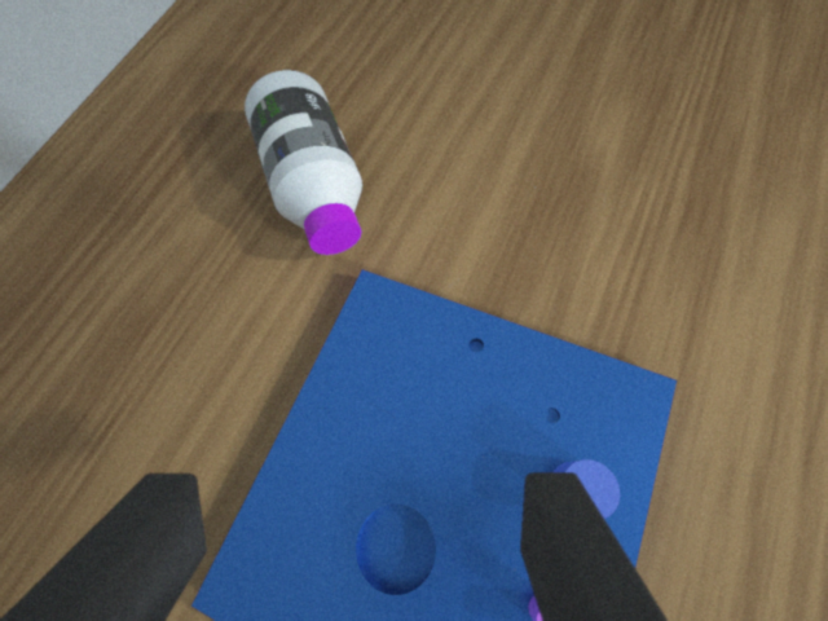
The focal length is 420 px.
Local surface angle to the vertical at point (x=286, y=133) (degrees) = 82°
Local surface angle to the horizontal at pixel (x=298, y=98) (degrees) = 21°
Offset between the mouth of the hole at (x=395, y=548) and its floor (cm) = 1 centimetre
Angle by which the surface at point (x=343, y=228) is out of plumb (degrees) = 1°
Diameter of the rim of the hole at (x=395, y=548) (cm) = 4 centimetres
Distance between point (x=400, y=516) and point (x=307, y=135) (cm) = 21 centimetres
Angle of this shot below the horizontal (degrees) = 68°
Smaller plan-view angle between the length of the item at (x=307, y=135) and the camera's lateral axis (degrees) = 68°
